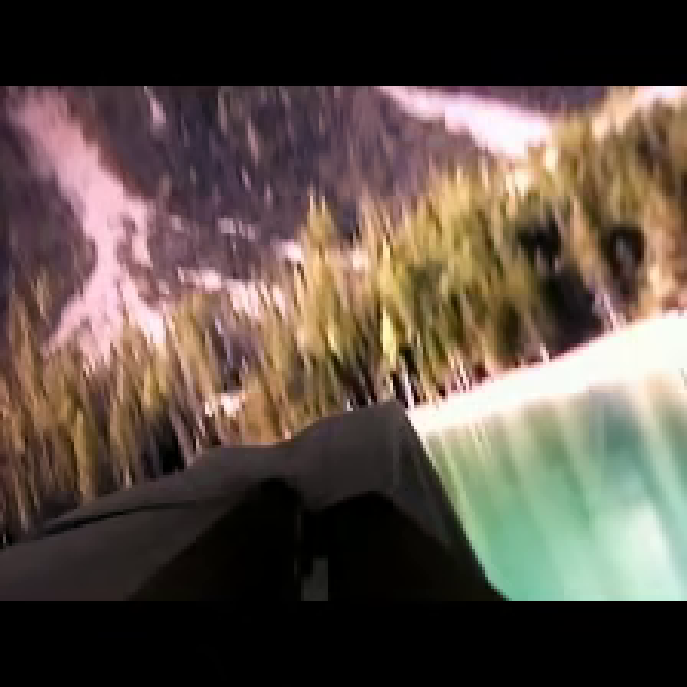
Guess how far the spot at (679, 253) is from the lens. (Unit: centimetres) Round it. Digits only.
26
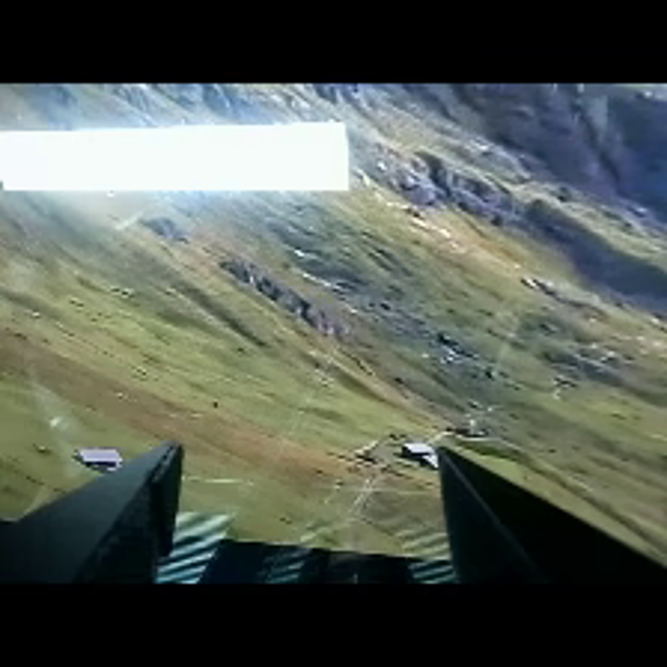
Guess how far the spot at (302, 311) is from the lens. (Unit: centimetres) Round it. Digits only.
30
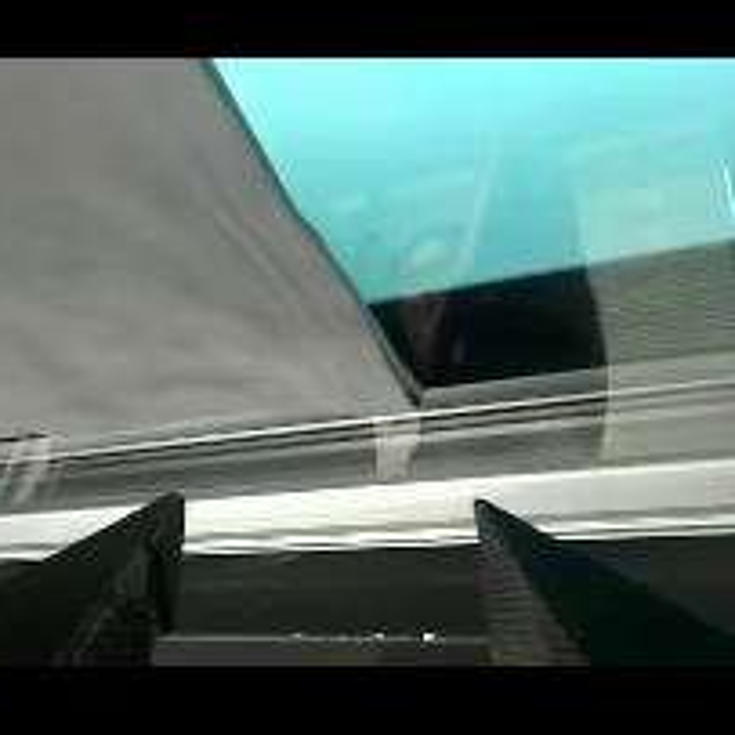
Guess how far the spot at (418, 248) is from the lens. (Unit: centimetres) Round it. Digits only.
22
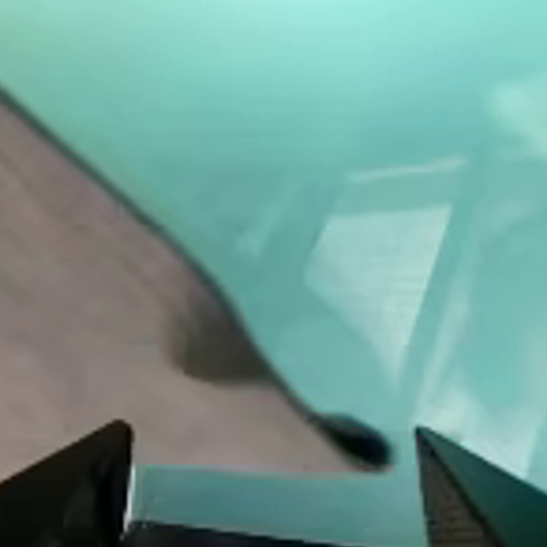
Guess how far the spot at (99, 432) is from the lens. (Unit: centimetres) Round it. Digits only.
18
